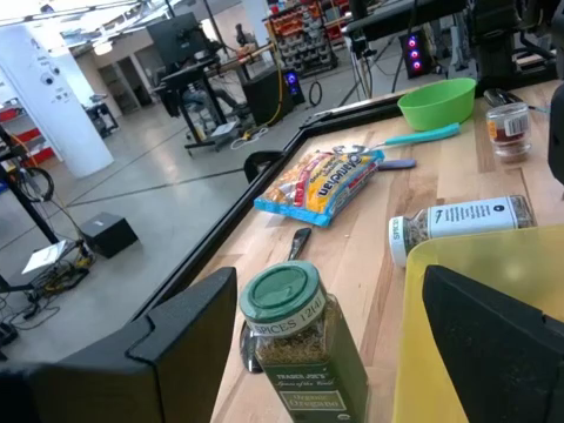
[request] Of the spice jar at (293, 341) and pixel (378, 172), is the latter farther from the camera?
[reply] Yes
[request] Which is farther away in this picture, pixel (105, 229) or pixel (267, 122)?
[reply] Pixel (267, 122) sits farther back.
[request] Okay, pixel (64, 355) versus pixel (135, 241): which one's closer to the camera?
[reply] Pixel (64, 355), it seems.
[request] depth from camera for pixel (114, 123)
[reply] Roughly 5.92 m from the viewpoint.
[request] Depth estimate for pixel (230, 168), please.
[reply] Looks like 3.94 m.
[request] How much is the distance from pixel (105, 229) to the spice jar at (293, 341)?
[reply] Somewhere around 3.23 m.
